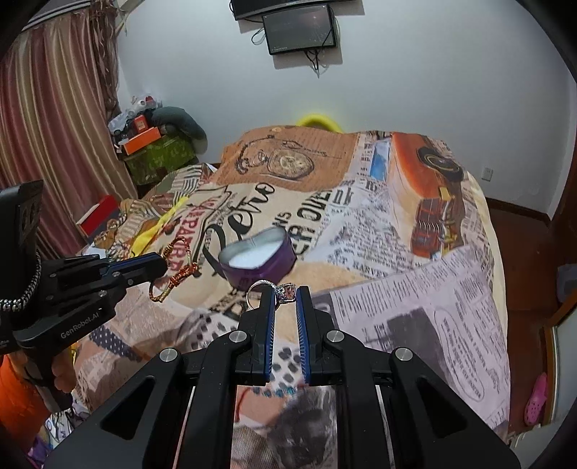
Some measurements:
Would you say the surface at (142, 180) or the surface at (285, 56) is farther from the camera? The surface at (142, 180) is further away.
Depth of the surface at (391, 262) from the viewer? It's 0.273 metres away.
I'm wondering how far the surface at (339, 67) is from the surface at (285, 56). I'd say 0.331 metres.
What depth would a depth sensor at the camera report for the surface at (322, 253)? About 0.290 metres from the camera.
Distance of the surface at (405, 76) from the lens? That's 0.851 metres.
